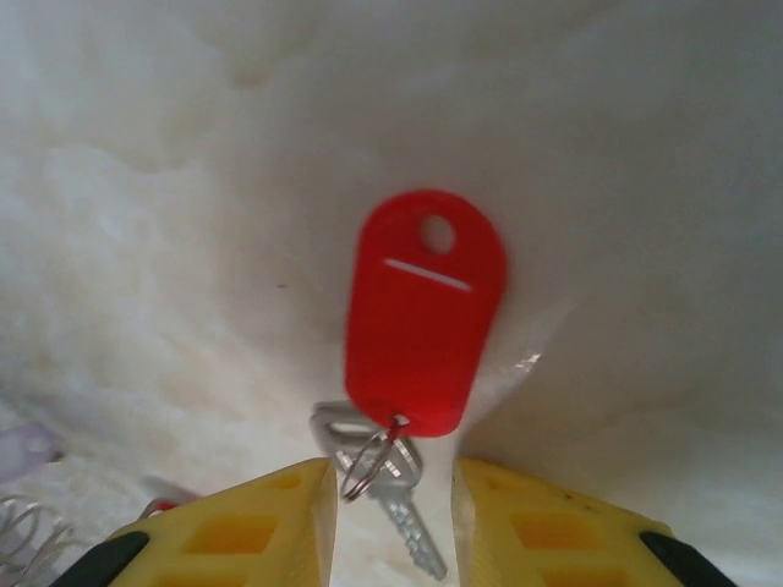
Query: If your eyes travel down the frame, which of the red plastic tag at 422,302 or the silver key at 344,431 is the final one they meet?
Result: the silver key
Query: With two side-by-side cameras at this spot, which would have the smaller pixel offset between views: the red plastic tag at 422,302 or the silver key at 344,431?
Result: the silver key
